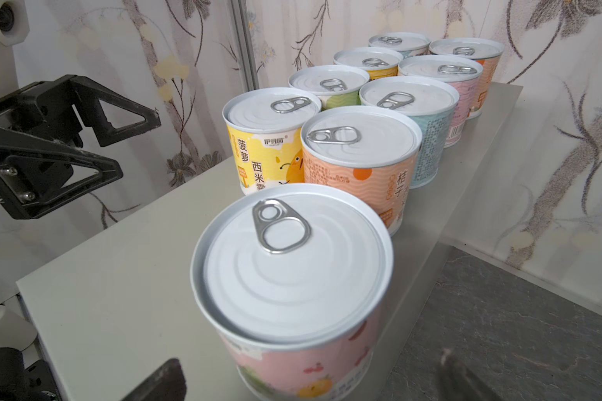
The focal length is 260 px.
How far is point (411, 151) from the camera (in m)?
0.147
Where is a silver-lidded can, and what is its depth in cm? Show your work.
Pixel: (334, 83)
Edges: (303, 89), (367, 81)
Size in the image = √((367 - 303)² + (89 - 81)²) = 64 px
Real size ≈ 5.9 cm
Depth = focal length · real size / size in the image = 260 · 5.9 / 64 = 24.0 cm
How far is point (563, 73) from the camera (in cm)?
41.2
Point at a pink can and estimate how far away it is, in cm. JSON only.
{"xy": [293, 259], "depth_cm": 10.0}
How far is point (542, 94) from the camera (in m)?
0.440
